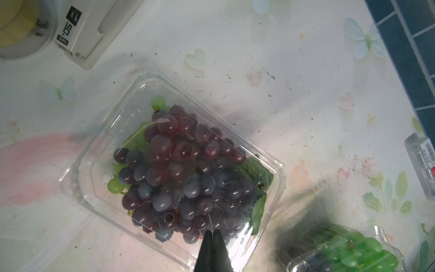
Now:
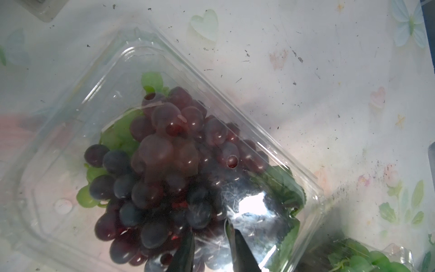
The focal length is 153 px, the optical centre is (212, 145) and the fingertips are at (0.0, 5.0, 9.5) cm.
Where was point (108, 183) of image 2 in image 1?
[130, 172]
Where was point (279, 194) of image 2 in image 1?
[253, 177]
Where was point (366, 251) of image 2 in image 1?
[345, 231]
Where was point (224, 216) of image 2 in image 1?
[210, 192]
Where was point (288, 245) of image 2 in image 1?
[258, 211]
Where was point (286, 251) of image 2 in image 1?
[257, 215]
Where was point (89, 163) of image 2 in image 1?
[116, 161]
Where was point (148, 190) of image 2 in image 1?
[156, 173]
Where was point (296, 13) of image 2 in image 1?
[266, 43]
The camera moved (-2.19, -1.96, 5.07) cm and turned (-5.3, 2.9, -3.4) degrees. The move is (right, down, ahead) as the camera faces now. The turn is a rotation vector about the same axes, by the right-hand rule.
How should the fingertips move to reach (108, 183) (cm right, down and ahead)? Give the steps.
Match in image 1: (130, 172)
Lens distortion: small
Corrected for the turn = (130, 172) rotated by (5.3, -2.9, 3.4) degrees = (120, 153)
Parallax in y = 153 − 183 = -30 px
Pixels from centre = 153 − 145 = 8 px
Depth = (focal length × move down − pixels from centre × move ahead) / parallax = (153 × (-1.96) − 8 × 5.07) / (-30) = (-299.88 − 40.56) / (-30) = -340.44 / (-30) = 11.3 cm
Right of the camera ≈ -7.7 cm
Down from the camera ≈ 2.6 cm
Offset = (right, down, depth) − fingertips = (-7.7, 2.6, 11.3) − (0.0, 5.0, 9.5) = (-7.7, -2.4, 1.8) cm
Between the fingers? no
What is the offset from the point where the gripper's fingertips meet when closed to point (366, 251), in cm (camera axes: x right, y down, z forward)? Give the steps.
Match in image 1: (345, 231)
Lens distortion: small
Corrected for the turn = (345, 231) rotated by (5.3, -2.9, 3.4) degrees = (322, 217)
Parallax in x = 322 − 366 = -44 px
Pixels from centre = 322 − 212 = 110 px
Depth = (focal length × move right − pixels from centre × move ahead) / parallax = (153 × (-2.19) − 110 × 5.07) / (-44) = (-335.07 − 557.7) / (-44) = -892.77 / (-44) = 20.3 cm
Right of the camera ≈ 20.6 cm
Down from the camera ≈ 13.2 cm
Offset = (right, down, depth) − fingertips = (20.6, 13.2, 20.3) − (0.0, 5.0, 9.5) = (20.6, 8.2, 10.8) cm
Between the fingers? no
